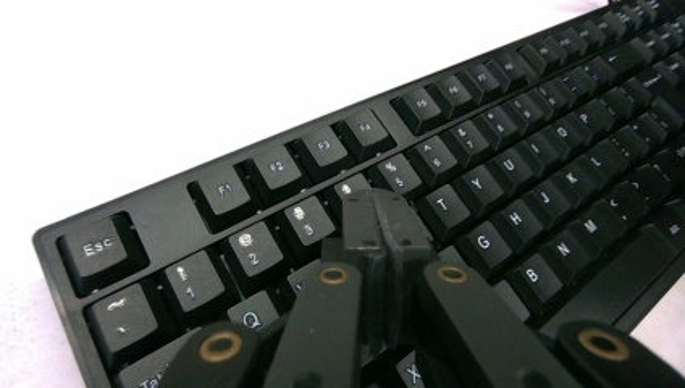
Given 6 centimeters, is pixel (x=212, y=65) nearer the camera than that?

no

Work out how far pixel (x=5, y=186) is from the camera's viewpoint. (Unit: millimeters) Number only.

119

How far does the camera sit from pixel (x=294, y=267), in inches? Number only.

4.3

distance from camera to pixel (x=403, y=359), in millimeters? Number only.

98

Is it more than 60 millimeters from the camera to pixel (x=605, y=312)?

yes

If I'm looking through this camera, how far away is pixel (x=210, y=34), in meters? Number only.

0.168

